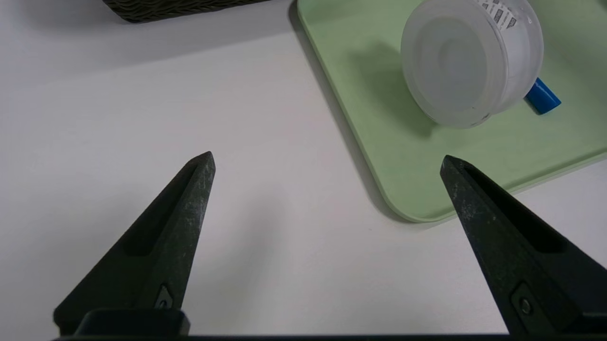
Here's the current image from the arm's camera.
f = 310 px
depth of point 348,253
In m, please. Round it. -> ~0.23 m
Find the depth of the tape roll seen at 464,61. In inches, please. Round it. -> ~9 in
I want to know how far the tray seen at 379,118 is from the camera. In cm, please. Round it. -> ~28 cm
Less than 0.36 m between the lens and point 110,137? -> yes
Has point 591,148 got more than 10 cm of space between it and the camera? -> yes
